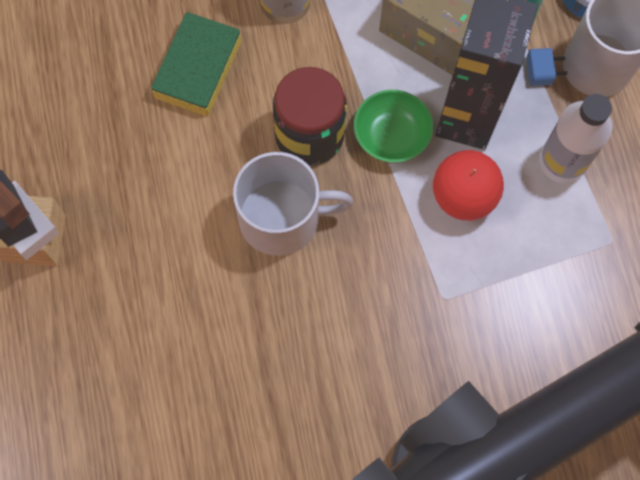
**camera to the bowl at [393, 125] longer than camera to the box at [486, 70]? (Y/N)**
Y

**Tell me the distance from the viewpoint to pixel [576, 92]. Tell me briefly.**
Somewhere near 1.188m.

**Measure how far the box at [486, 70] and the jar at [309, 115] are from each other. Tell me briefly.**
Straight line: 0.192m.

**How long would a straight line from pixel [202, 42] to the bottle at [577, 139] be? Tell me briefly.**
About 0.438m, straight-line.

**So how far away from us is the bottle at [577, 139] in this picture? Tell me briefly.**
1.051m, roughly.

